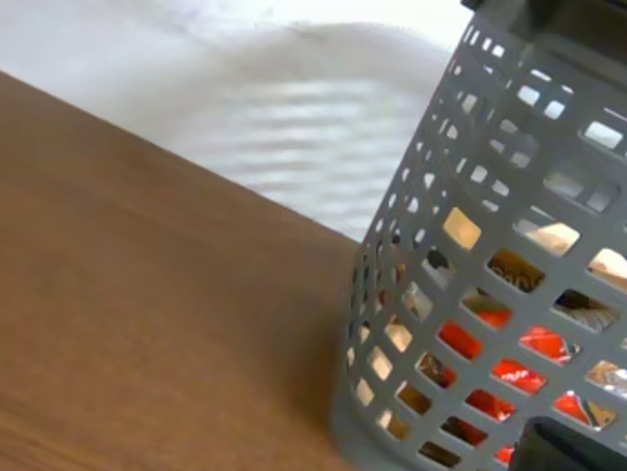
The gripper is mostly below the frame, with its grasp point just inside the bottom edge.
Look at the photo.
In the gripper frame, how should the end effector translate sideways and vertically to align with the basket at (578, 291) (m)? 0.15 m right, 0.06 m down.
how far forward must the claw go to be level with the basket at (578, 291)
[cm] 15 cm.
